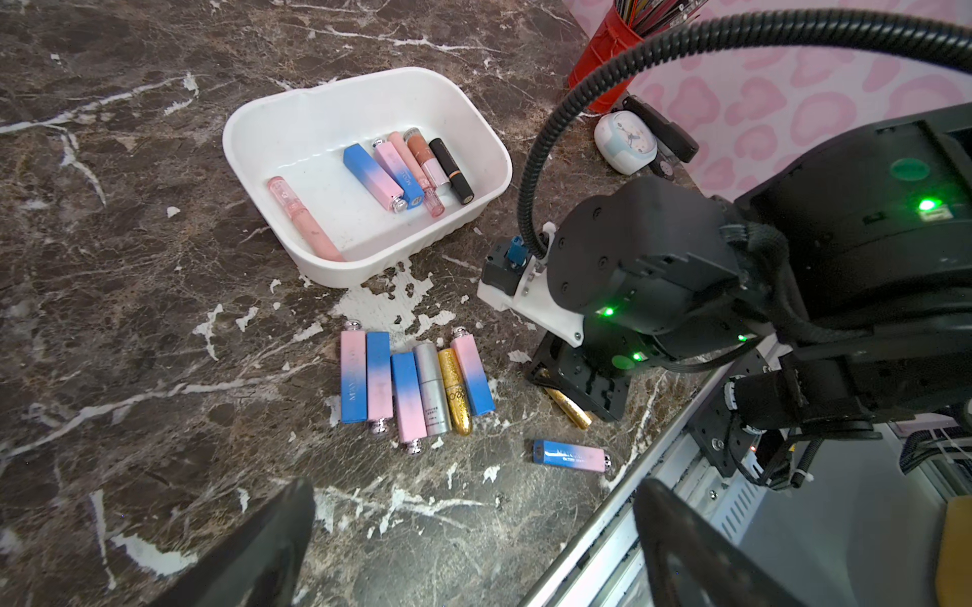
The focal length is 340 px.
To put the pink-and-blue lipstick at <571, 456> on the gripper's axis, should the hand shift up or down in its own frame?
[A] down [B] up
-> A
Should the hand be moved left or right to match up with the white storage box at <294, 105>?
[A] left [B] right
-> A
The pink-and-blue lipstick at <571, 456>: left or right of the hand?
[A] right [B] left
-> A
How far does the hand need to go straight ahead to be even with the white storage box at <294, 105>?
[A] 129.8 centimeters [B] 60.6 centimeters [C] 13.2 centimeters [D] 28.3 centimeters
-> D
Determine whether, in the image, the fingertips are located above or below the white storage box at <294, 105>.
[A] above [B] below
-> B
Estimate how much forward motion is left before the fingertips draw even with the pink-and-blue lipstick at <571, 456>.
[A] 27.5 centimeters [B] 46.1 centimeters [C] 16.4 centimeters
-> C
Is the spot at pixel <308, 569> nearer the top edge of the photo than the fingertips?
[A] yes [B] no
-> B
